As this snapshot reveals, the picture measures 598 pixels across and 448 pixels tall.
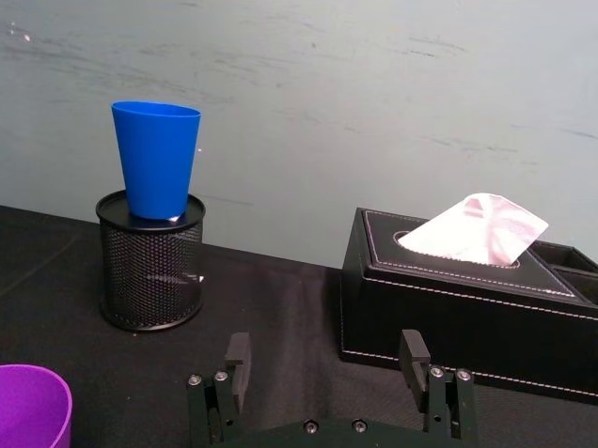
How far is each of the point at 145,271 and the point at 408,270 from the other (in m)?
0.201

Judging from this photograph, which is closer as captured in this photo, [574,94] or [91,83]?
[574,94]

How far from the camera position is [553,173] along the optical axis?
2.065 feet

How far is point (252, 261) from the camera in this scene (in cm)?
43.6

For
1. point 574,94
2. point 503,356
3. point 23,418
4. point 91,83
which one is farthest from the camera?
point 91,83

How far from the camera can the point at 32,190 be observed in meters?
0.767

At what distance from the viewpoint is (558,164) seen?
0.623m

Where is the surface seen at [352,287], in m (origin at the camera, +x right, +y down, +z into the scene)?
(0.046, 0.056, 0.323)

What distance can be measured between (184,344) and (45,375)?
0.130 m

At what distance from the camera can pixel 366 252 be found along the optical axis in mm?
301

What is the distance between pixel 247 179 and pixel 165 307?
42.4 centimetres

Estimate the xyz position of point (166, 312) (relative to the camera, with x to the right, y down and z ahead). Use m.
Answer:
(-0.110, 0.074, 0.307)

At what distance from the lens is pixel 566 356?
29.1cm

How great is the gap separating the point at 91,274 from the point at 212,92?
0.397m

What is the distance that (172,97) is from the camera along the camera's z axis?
65.3 centimetres

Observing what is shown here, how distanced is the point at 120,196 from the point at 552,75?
2.088ft

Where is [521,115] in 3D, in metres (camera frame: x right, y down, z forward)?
(0.361, -0.176, 0.598)

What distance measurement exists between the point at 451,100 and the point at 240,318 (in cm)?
49.3

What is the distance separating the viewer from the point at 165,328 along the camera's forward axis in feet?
1.019

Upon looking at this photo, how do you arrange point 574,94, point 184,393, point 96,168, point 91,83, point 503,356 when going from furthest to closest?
point 96,168
point 91,83
point 574,94
point 503,356
point 184,393

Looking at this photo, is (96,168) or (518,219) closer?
(518,219)

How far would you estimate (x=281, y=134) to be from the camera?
65.7 centimetres
